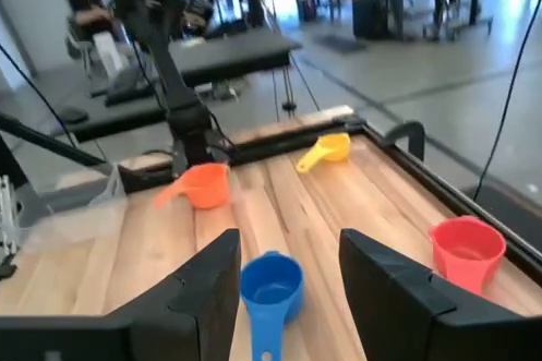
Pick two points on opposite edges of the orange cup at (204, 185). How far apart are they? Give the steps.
True span: about 10.8 cm
Endpoints: (168, 185), (228, 185)
Apparent span = 228 - 168 = 60 px
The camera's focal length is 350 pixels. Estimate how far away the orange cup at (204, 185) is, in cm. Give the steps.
Depth = focal length * true span / apparent span = 350 * 10.8 / 60 = 63.0 cm
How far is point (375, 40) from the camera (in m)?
5.242
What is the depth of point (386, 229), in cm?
52.3
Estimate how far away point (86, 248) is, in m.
0.615
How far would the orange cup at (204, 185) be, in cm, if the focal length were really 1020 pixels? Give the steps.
Depth = focal length * true span / apparent span = 1020 * 10.8 / 60 = 183.6 cm
